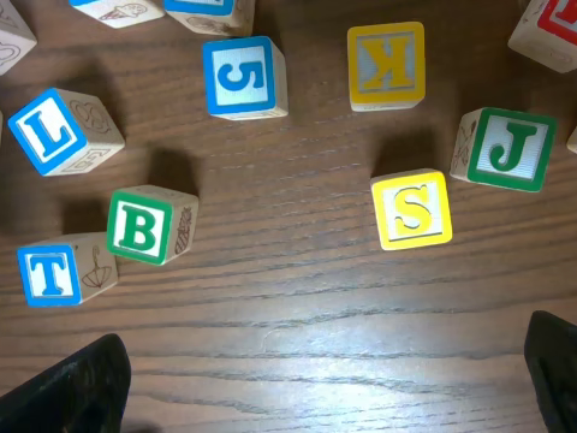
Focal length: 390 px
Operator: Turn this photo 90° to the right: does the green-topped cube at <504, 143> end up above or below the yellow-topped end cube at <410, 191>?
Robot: below
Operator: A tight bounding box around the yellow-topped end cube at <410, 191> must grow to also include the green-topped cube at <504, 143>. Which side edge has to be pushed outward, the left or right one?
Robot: right
